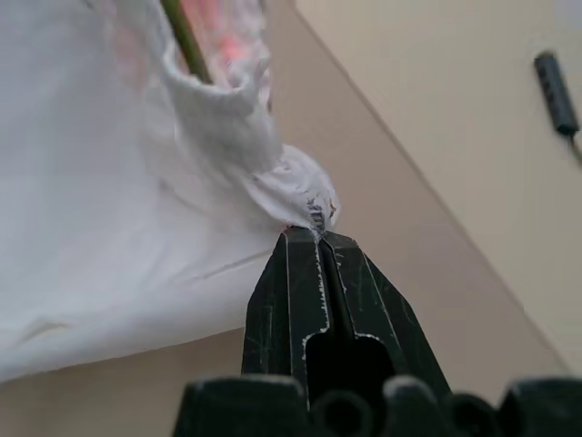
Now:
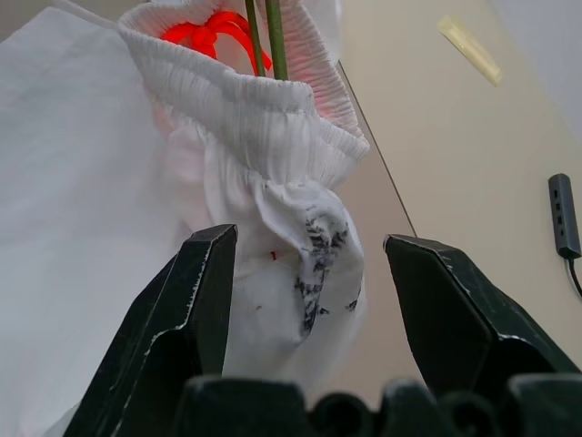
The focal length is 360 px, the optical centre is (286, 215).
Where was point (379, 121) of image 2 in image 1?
[335, 39]
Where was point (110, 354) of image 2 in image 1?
on the gripper
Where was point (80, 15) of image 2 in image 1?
out of view
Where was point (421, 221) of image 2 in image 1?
[399, 127]
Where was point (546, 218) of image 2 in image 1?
[535, 100]
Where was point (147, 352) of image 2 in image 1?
on the gripper
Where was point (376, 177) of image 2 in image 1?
[342, 94]
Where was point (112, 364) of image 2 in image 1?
on the gripper
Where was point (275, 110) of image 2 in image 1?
moved
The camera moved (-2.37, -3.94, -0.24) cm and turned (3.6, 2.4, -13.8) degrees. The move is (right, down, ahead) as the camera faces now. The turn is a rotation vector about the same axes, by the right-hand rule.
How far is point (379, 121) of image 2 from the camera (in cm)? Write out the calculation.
In image 1: (335, 39)
Lens distortion: small
Corrected for the turn = (335, 39) rotated by (-3.6, -2.4, 13.8) degrees = (355, 81)
Disparity in y = 81 - 121 = -40 px
Pixels from centre = 81 - 215 = -134 px
Depth = (focal length * move down - pixels from centre * move ahead) / disparity = (360 * (-3.94) - (-134) * (-0.24)) / (-40) = (-1418.4 - 32.16) / (-40) = -1450.56 / (-40) = 36.3 cm
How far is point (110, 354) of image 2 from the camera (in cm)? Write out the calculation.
In image 1: it moves with the camera, so can't triangulate
Depth ≈ 5.7 cm
